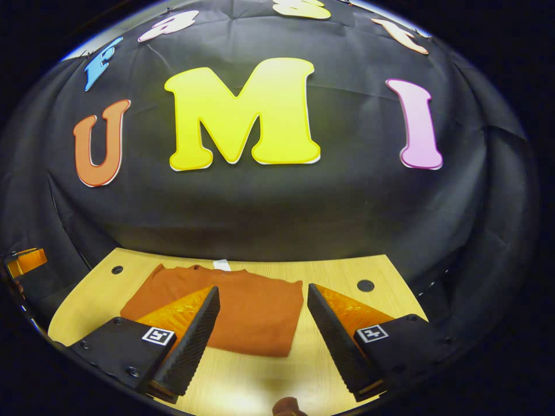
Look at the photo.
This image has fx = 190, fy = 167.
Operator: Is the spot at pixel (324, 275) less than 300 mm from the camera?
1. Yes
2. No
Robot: 2. No
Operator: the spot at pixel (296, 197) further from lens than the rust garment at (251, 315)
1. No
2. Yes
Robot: 2. Yes
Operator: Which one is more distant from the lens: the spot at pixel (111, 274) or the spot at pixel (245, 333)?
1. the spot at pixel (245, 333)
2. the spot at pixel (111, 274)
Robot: 2. the spot at pixel (111, 274)
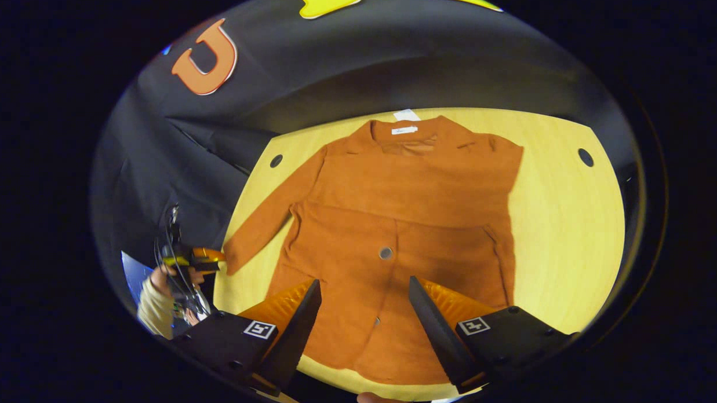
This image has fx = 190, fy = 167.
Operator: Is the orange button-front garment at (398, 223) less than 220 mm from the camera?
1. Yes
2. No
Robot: 2. No
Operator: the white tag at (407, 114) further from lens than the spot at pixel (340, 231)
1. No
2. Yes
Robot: 2. Yes
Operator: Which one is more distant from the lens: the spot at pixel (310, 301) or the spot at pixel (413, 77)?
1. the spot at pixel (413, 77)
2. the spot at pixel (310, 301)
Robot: 1. the spot at pixel (413, 77)
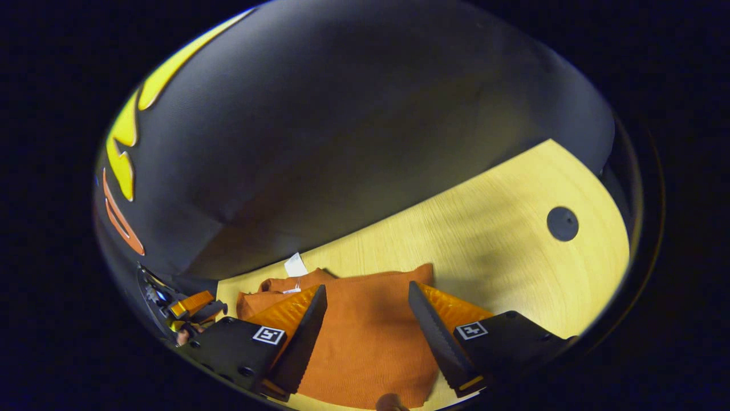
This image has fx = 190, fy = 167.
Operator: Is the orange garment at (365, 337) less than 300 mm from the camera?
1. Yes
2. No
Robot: 1. Yes
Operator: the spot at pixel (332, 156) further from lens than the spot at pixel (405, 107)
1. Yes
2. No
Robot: 1. Yes
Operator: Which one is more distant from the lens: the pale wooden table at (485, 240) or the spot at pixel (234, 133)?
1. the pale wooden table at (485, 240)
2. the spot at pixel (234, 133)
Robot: 1. the pale wooden table at (485, 240)
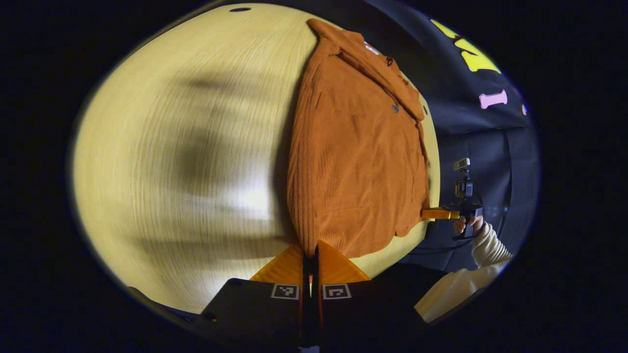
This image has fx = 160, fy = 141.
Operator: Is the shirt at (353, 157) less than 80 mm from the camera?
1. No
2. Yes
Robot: 1. No
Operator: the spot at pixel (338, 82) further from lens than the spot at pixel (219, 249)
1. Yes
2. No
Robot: 1. Yes
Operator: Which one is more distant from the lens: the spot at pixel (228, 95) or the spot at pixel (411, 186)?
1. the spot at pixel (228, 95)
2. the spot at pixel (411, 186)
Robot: 2. the spot at pixel (411, 186)
